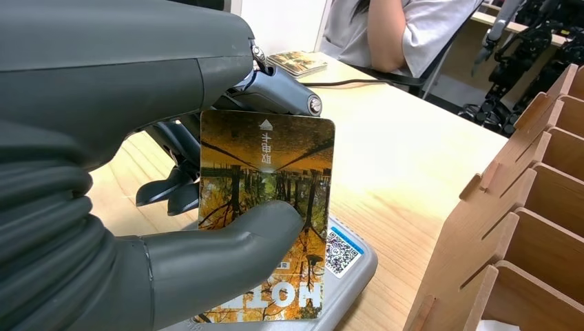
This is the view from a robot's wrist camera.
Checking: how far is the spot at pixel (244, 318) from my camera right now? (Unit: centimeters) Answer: 11.5 centimeters
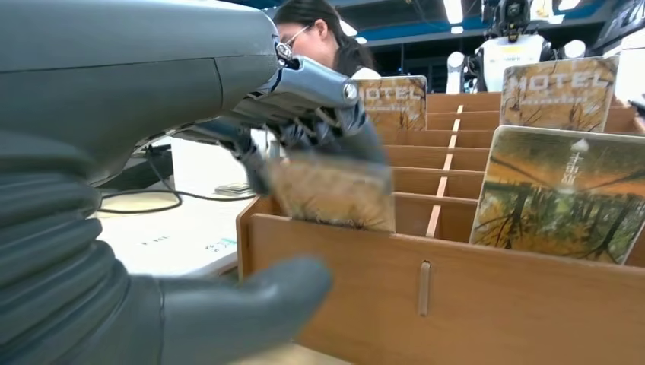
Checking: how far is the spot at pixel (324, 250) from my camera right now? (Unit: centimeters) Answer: 15.3 centimeters
